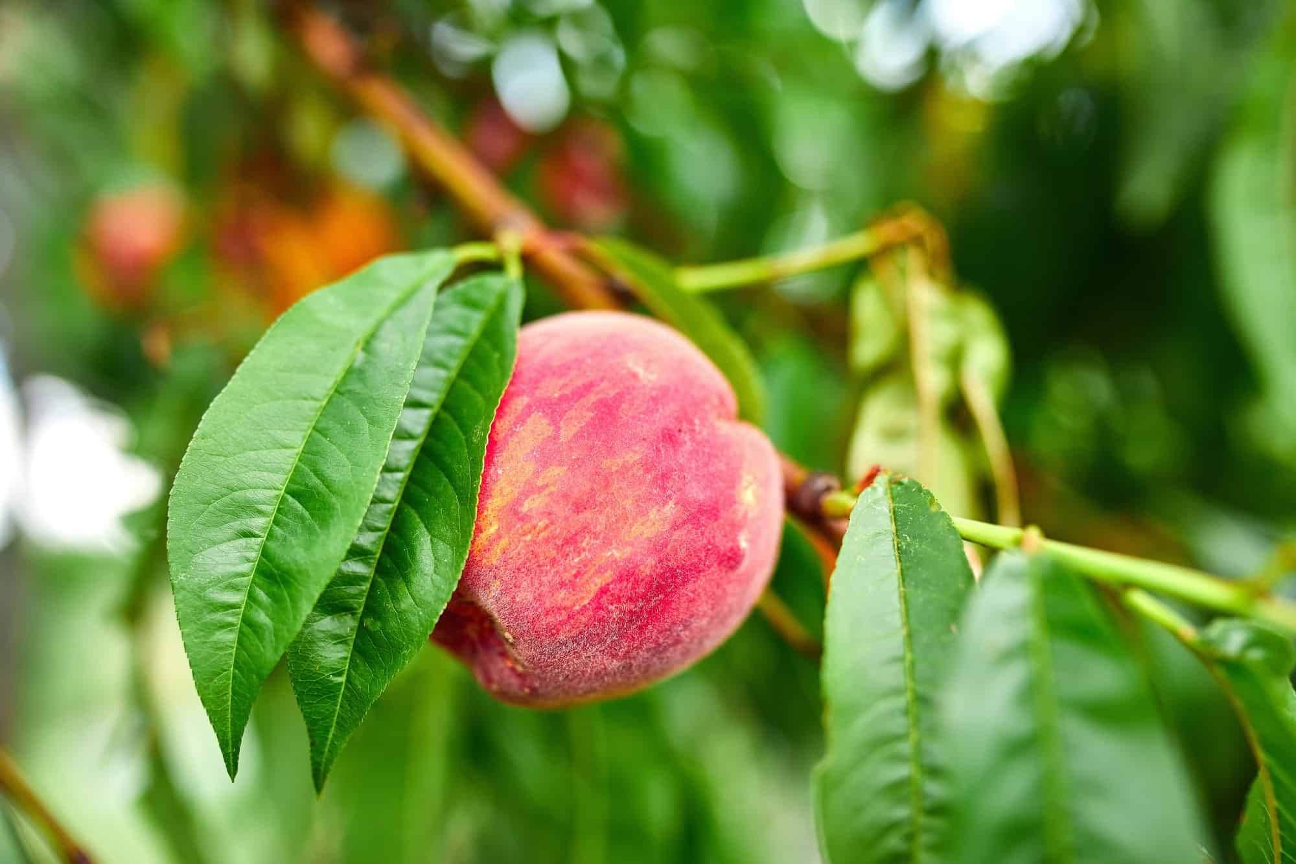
The distance of the green leaf @ column 288, row 474 from the peach @ column 610, row 514 is about 5.2cm.
The distance between the lens and the peach @ column 610, row 514 is 19.1cm.
The spot at pixel column 500, row 581 lies at a distance from the spot at pixel column 900, row 618 of about 6.4cm.
The z-distance from the camera to the spot at pixel column 558, row 551 is 18.9cm.
